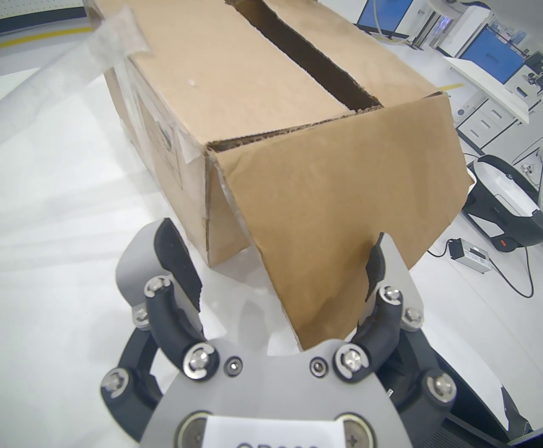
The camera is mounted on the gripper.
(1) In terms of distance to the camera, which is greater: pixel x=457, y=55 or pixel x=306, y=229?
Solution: pixel x=457, y=55
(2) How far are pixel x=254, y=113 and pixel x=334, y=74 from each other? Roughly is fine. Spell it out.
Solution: sixteen centimetres
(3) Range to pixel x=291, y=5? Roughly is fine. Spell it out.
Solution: twenty-four centimetres
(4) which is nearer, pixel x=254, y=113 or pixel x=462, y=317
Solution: pixel x=254, y=113
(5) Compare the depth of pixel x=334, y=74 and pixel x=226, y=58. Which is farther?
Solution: pixel x=334, y=74
